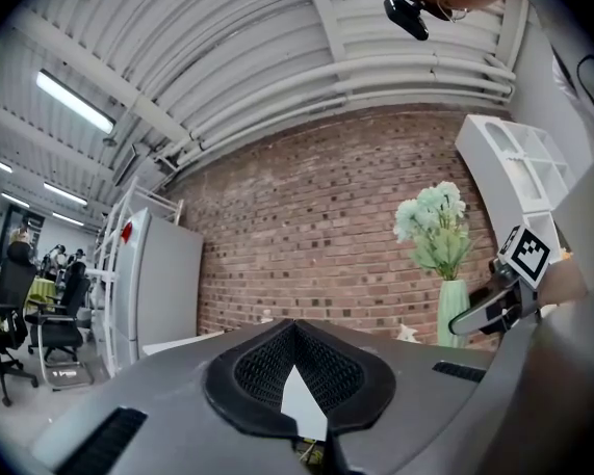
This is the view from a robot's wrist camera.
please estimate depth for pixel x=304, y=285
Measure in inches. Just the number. 35.8
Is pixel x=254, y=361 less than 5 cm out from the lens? No.
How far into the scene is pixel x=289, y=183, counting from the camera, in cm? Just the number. 115.9
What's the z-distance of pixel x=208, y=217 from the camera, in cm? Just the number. 139.4
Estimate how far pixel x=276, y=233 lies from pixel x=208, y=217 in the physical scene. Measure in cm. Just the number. 79.8
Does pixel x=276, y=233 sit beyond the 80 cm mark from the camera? Yes.
